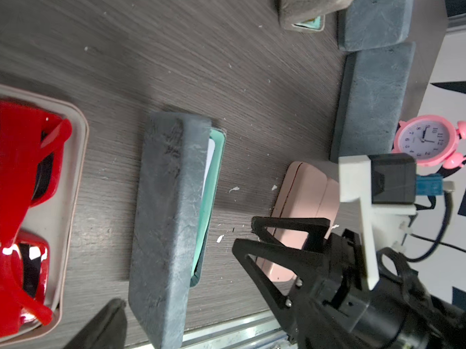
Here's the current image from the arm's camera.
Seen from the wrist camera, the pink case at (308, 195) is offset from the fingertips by 14 centimetres right.
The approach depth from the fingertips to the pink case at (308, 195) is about 21 centimetres.
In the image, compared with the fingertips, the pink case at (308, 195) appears higher.
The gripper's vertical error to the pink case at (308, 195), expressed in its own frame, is 7 centimetres down.
